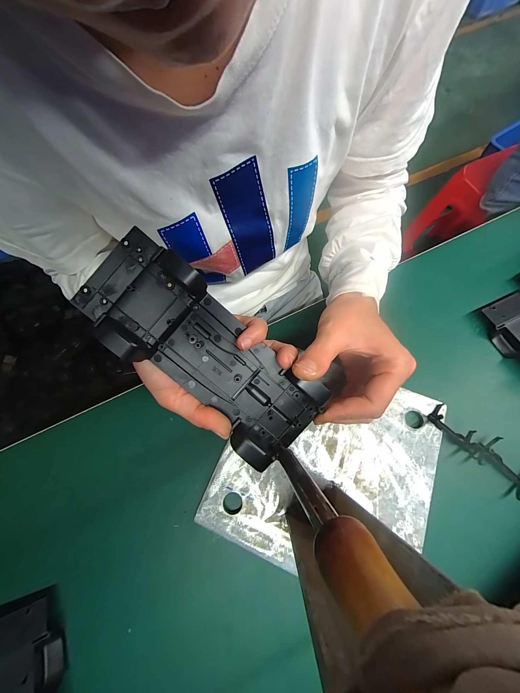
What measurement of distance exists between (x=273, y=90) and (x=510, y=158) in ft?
2.781

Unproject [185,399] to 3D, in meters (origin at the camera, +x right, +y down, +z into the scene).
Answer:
(-0.058, 0.041, 0.195)

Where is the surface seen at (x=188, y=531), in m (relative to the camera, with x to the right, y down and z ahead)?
(-0.068, 0.176, 0.237)

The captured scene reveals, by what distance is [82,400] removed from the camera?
0.795m

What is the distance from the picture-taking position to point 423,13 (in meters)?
0.169

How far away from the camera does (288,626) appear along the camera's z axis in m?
0.213

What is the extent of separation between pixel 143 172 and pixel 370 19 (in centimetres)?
18.2

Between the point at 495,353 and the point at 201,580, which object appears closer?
the point at 201,580

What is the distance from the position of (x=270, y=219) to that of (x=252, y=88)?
99 mm

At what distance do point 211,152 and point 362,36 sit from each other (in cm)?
12.4

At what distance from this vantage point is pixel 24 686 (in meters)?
0.191

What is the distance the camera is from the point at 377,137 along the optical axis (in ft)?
0.826

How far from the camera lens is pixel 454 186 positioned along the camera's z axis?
0.799 metres

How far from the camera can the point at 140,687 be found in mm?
200

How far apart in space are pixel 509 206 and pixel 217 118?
815 millimetres

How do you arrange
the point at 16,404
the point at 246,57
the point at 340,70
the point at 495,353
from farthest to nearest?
the point at 16,404 → the point at 495,353 → the point at 340,70 → the point at 246,57

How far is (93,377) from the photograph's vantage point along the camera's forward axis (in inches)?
32.33

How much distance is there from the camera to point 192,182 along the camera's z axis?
21.2cm

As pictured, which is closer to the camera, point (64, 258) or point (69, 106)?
point (69, 106)

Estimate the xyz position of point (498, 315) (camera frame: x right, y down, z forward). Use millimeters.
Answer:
(270, -35, 283)

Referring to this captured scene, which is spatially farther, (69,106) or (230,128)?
(230,128)

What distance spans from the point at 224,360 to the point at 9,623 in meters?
0.278

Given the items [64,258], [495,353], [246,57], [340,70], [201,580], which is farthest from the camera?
[495,353]
